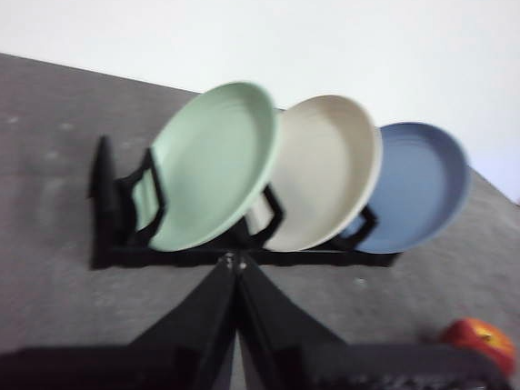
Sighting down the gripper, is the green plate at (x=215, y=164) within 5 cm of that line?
no
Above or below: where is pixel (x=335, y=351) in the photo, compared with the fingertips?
below
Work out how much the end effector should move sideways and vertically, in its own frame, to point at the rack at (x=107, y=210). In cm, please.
11.3 cm to the left; 7.9 cm down
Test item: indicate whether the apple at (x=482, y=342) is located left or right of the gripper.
right
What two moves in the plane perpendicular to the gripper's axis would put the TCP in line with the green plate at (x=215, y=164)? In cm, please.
2.2 cm to the left; 6.6 cm down
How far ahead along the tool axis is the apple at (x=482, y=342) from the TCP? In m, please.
approx. 0.221 m
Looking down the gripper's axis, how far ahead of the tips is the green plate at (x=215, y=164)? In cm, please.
approx. 31.2 cm
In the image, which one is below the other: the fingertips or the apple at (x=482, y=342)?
the apple at (x=482, y=342)
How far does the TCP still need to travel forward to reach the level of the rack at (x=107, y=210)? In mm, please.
approx. 219 mm
